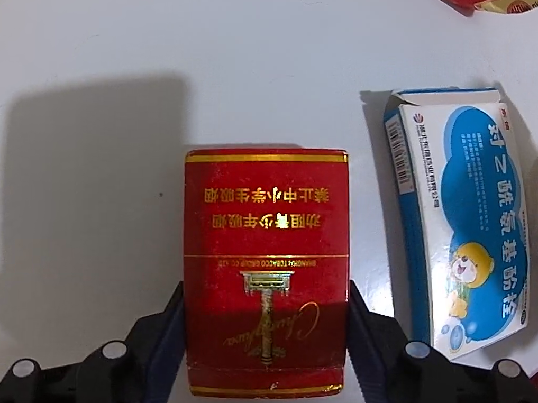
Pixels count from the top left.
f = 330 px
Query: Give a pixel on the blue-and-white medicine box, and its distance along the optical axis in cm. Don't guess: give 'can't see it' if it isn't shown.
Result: (458,214), 11.7 cm
